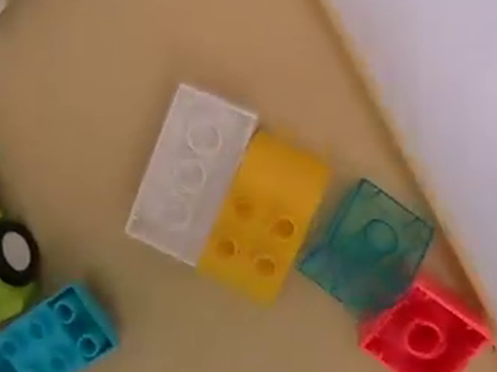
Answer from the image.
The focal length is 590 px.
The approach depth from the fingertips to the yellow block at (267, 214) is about 104 millimetres.
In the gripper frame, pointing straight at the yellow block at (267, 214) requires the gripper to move down.
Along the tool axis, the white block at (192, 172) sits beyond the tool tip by 124 millimetres.
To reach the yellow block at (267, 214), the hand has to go right.
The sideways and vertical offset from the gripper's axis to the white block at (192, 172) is 10 millimetres left and 44 millimetres down.
